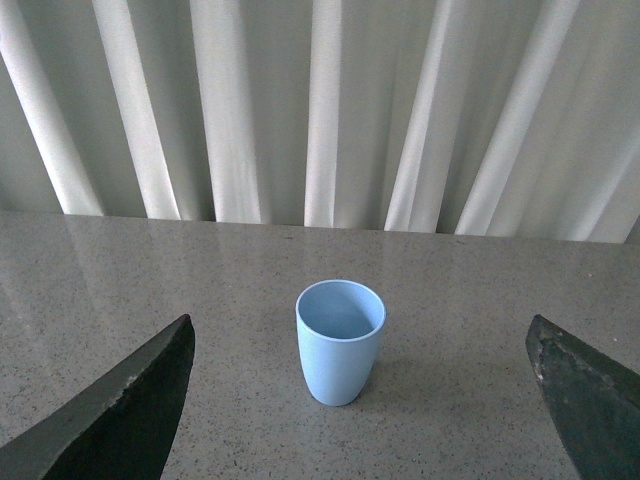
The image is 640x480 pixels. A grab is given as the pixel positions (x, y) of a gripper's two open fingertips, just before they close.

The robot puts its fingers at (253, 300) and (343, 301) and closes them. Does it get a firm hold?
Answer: No

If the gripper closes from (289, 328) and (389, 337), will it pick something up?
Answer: Yes

